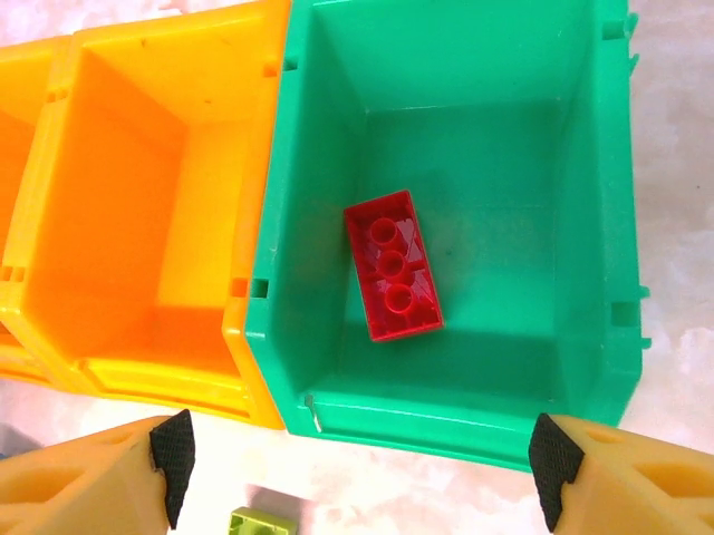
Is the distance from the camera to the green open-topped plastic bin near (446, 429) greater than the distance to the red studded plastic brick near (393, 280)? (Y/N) N
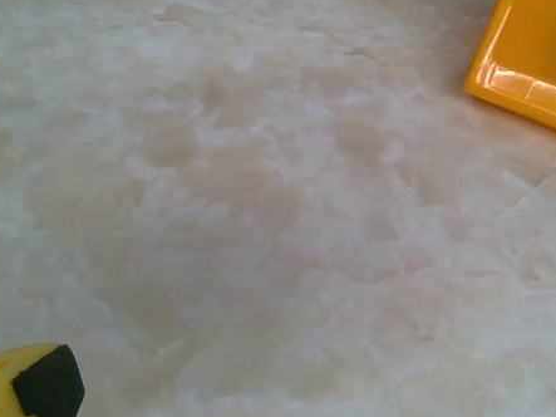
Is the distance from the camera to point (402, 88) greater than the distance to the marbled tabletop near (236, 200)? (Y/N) Y
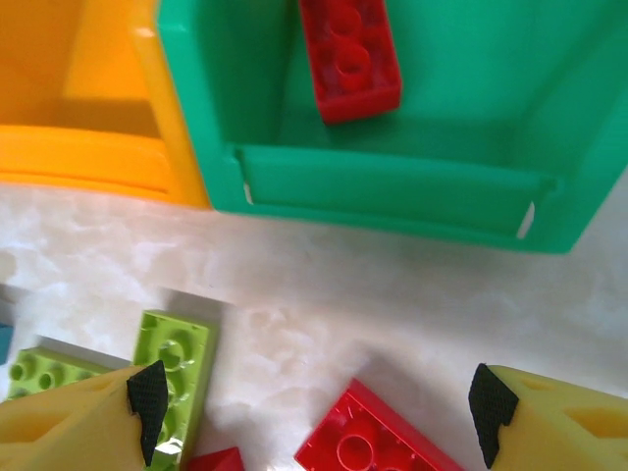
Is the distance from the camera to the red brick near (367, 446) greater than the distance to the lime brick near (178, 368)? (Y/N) N
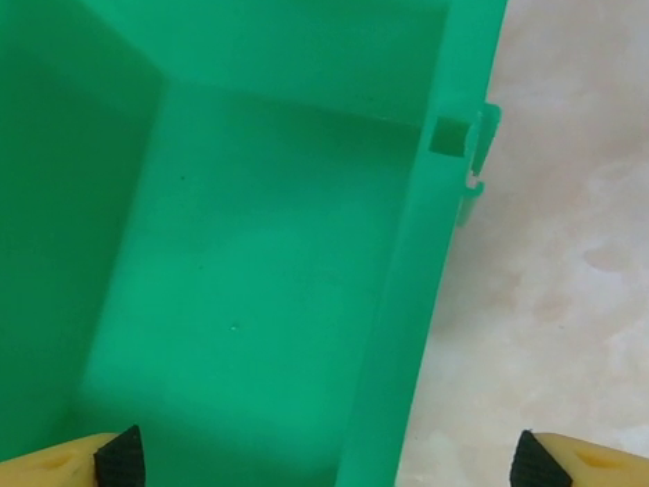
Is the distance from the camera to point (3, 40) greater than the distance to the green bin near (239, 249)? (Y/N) N
